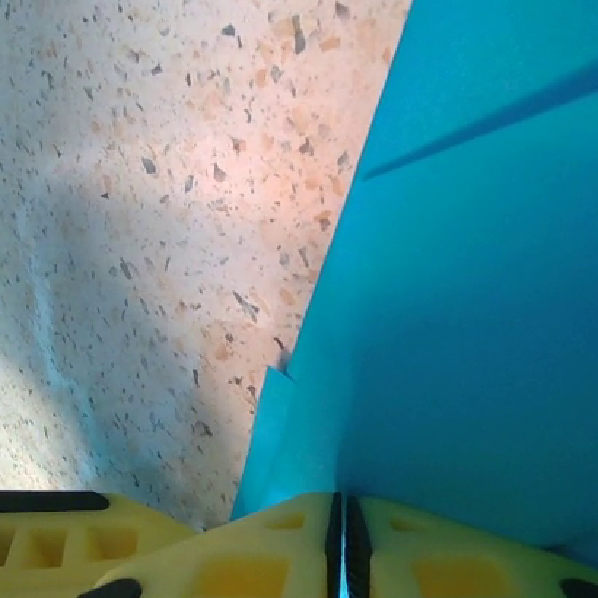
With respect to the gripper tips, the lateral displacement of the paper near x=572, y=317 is 23 millimetres to the right.
